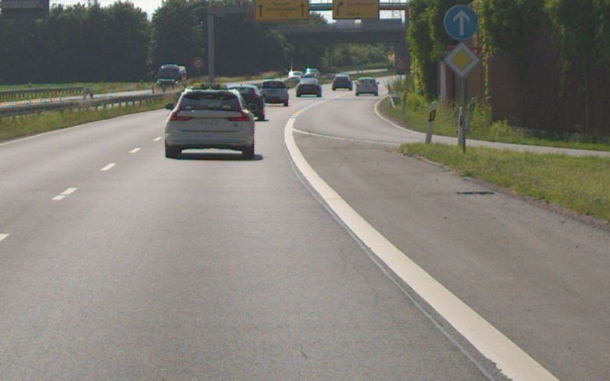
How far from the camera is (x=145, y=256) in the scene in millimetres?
22031

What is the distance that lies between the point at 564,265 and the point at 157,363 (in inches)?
323

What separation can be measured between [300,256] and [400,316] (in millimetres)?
5622

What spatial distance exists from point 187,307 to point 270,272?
337cm

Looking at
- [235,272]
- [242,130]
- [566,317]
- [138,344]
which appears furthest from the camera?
[242,130]

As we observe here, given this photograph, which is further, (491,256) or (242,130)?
(242,130)

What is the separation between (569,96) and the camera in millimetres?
79924

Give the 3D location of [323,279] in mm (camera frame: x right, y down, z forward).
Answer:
(134, 671, 19547)

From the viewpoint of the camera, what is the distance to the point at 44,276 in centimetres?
1967

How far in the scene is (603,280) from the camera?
1977 cm

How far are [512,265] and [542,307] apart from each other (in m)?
4.02

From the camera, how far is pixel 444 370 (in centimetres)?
1365

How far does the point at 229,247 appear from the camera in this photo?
23347 millimetres

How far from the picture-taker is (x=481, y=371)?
13.7 metres

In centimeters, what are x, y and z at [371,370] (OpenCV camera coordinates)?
(35, 95, 1371)

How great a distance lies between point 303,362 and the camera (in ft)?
45.8

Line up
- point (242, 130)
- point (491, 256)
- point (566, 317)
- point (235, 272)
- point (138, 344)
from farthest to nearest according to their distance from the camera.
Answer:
point (242, 130)
point (491, 256)
point (235, 272)
point (566, 317)
point (138, 344)

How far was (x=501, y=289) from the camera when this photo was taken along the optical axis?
61.9 feet

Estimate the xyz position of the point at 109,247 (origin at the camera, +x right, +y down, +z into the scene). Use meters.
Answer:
(-1.76, 0.51, 23.11)

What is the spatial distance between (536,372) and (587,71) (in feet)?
214

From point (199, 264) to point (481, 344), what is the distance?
6.37m
